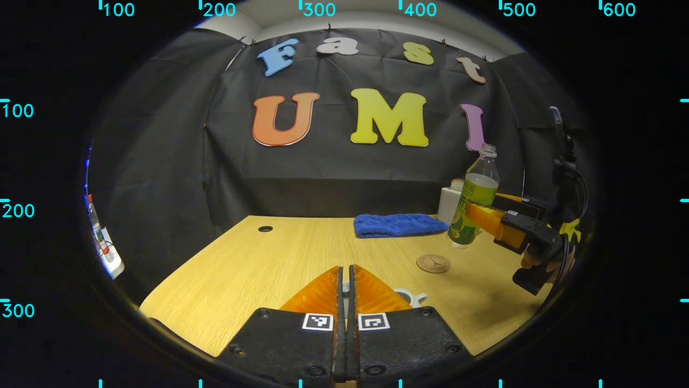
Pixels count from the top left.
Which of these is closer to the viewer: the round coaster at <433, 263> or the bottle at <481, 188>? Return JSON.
{"answer": "bottle"}
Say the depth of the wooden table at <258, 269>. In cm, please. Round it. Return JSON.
{"answer_cm": 31}
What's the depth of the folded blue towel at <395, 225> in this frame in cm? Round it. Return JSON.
{"answer_cm": 55}
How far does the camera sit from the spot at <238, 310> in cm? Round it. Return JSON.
{"answer_cm": 18}
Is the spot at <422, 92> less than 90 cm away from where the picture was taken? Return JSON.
{"answer": true}
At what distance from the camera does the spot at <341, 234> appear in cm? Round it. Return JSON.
{"answer_cm": 54}
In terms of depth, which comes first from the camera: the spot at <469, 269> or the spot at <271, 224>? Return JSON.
{"answer": "spot at <469, 269>"}
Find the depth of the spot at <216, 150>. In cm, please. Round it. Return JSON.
{"answer_cm": 59}
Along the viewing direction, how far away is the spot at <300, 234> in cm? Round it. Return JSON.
{"answer_cm": 52}
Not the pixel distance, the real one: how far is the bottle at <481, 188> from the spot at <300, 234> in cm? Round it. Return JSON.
{"answer_cm": 49}
